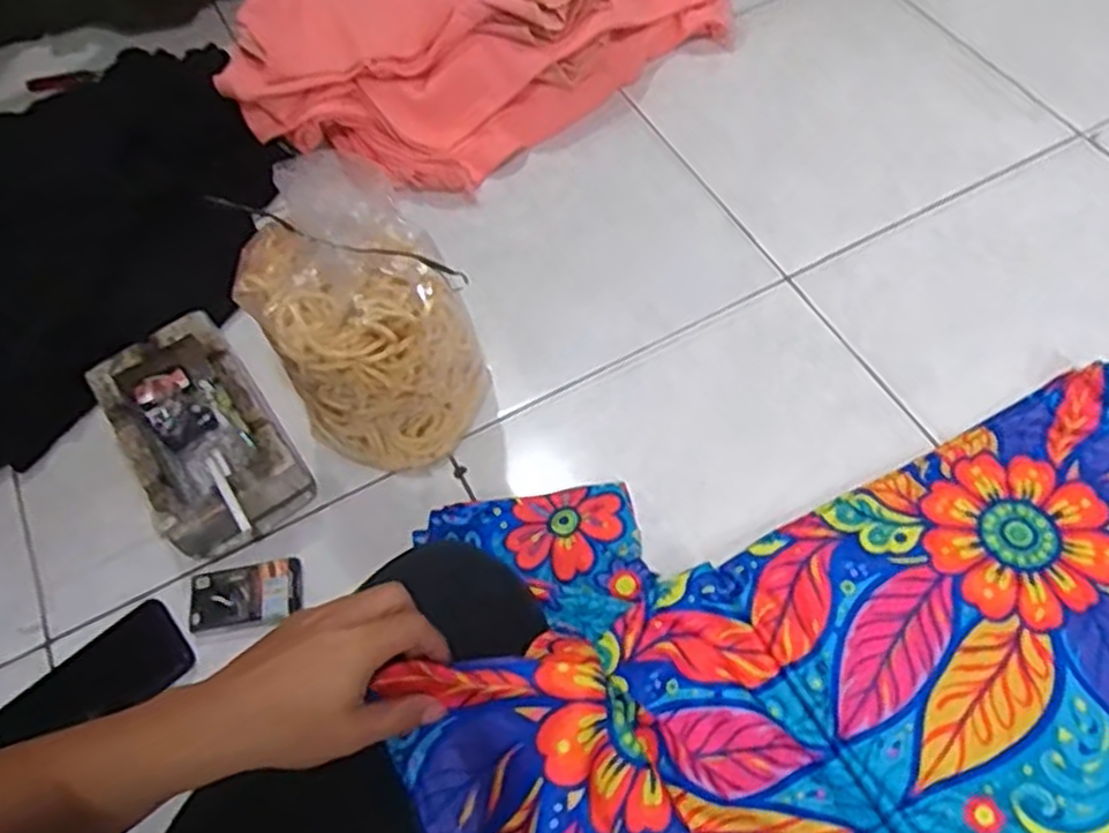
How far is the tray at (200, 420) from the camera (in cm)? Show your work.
Opposite edges: (138, 342), (252, 542)
Physical size: about 22.0 cm
Size in the image = sqrt((252 - 138)^2 + (542 - 342)^2) = 230 px
Focal length: about 850 px
Depth = focal length * physical size / size in the image = 850 * 22.0 / 230 = 81.3 cm
